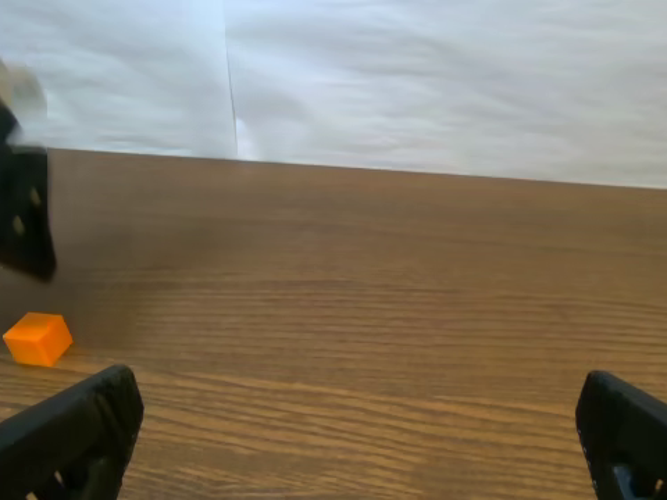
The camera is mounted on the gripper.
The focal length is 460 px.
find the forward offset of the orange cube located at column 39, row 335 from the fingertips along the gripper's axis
17.0 centimetres

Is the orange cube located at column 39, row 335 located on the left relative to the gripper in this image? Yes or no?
yes

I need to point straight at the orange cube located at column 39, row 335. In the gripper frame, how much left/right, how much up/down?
left 22.2 centimetres, down 12.2 centimetres

